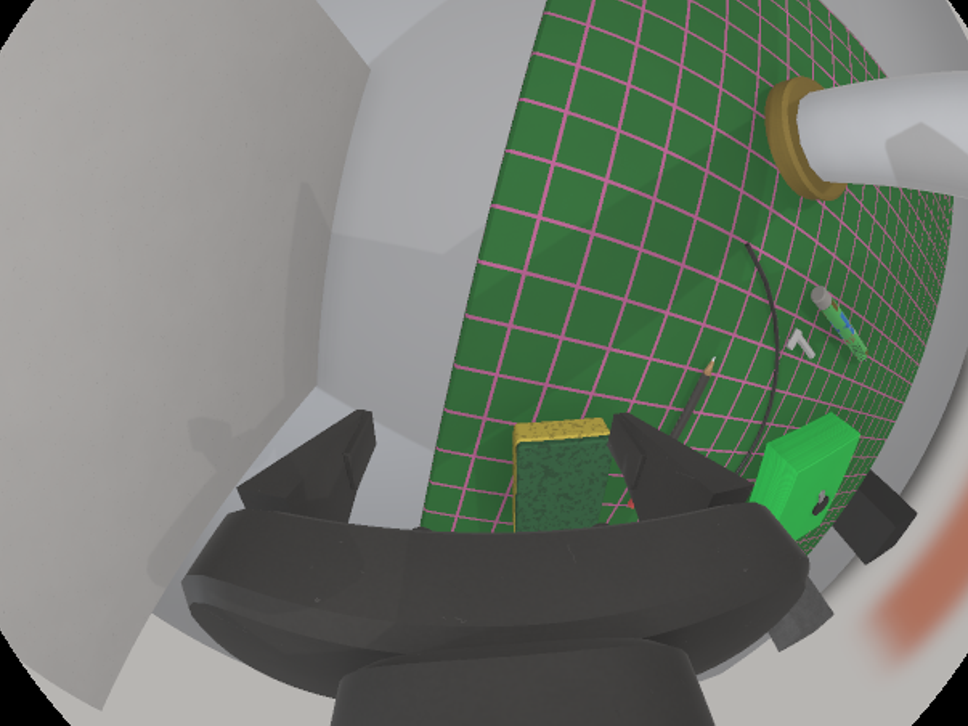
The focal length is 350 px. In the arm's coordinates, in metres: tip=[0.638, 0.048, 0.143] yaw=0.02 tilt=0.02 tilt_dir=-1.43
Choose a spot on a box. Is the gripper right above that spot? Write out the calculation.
Box: at (805, 471)
Where the gripper would land: (488, 357)
Gap right in the picture ~ 0.257 m
Gap up in the picture ~ -0.081 m
Picture right, in the arm's axes = (cos(yaw), sin(yaw)) = (cos(0.02), sin(0.02)) = (1.000, 0.020)
Picture up, in the arm's axes = (-sin(yaw), cos(yaw)) = (-0.020, 1.000)
Move = gap right * picture right + gap up * picture up = 0.257 * (1.000, 0.020) + (-0.081) * (-0.020, 1.000) = (0.259, -0.076) m
New position = tip + move = (0.638, 0.048) + (0.259, -0.076) = (0.897, -0.028) m
Distance to move = sqrt(0.259**2 + (-0.076)**2) = 0.270 m
Lined up (within 0.02 m)? 0.270 >= 0.02, so no
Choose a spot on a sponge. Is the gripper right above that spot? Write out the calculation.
Sponge: at (559, 474)
Where the gripper would land: (488, 357)
Gap right in the picture ~ 0.043 m
Gap up in the picture ~ -0.064 m
Picture right, in the arm's axes = (cos(yaw), sin(yaw)) = (cos(0.02), sin(0.02)) = (1.000, 0.020)
Picture up, in the arm's axes = (-sin(yaw), cos(yaw)) = (-0.020, 1.000)
Move = gap right * picture right + gap up * picture up = 0.043 * (1.000, 0.020) + (-0.064) * (-0.020, 1.000) = (0.044, -0.063) m
New position = tip + move = (0.638, 0.048) + (0.044, -0.063) = (0.682, -0.015) m
Distance to move = sqrt(0.044**2 + (-0.063)**2) = 0.077 m
Lined up (within 0.02 m)? 0.077 >= 0.02, so no
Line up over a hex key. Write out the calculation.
Hex key: at (801, 342)
Where the gripper would land: (488, 357)
Gap right in the picture ~ 0.239 m
Gap up in the picture ~ 0.015 m
Picture right, in the arm's axes = (cos(yaw), sin(yaw)) = (cos(0.02), sin(0.02)) = (1.000, 0.020)
Picture up, in the arm's axes = (-sin(yaw), cos(yaw)) = (-0.020, 1.000)
Move = gap right * picture right + gap up * picture up = 0.239 * (1.000, 0.020) + 0.015 * (-0.020, 1.000) = (0.239, 0.020) m
New position = tip + move = (0.638, 0.048) + (0.239, 0.020) = (0.877, 0.068) m
Distance to move = sqrt(0.239**2 + 0.020**2) = 0.240 m
Lined up before the move (within 0.02 m)? 0.240 >= 0.02, so no
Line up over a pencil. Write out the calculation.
Pencil: at (689, 405)
Where the gripper would land: (488, 357)
Gap right in the picture ~ 0.136 m
Gap up in the picture ~ -0.032 m
Picture right, in the arm's axes = (cos(yaw), sin(yaw)) = (cos(0.02), sin(0.02)) = (1.000, 0.020)
Picture up, in the arm's axes = (-sin(yaw), cos(yaw)) = (-0.020, 1.000)
Move = gap right * picture right + gap up * picture up = 0.136 * (1.000, 0.020) + (-0.032) * (-0.020, 1.000) = (0.137, -0.029) m
New position = tip + move = (0.638, 0.048) + (0.137, -0.029) = (0.775, 0.019) m
Distance to move = sqrt(0.137**2 + (-0.029)**2) = 0.140 m
Lined up before the move (within 0.02 m)? 0.140 >= 0.02, so no
